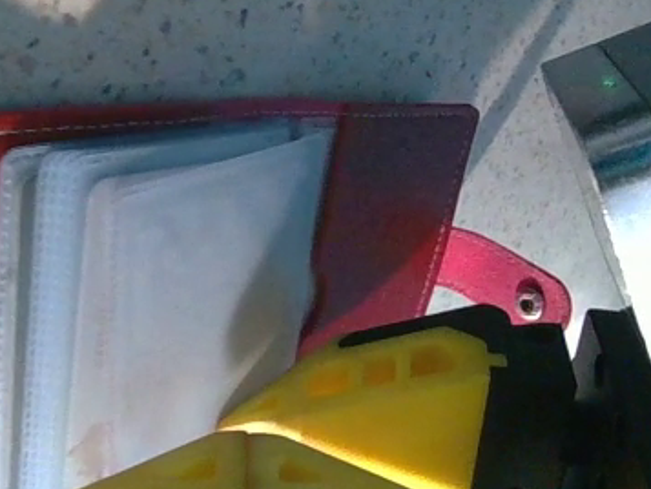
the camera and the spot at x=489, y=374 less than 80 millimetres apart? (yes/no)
No
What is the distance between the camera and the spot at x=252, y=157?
Roughly 137 millimetres
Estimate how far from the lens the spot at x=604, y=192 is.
Roughly 93 millimetres
